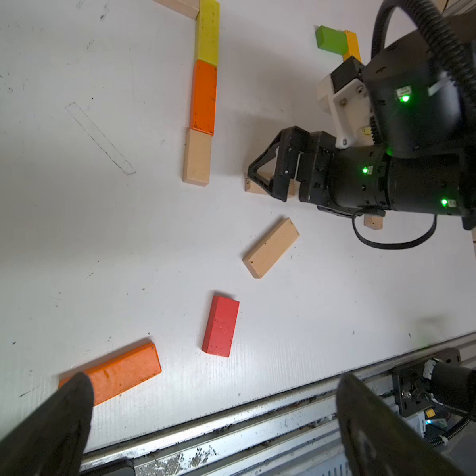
To line the gripper up with the orange block at (135,365), it needs to move 76 millimeters left.
Relative to the gripper, the beige block at (270,248) is on the right.
The gap between the jaw tips and the red block at (223,314) is about 211 millimeters.
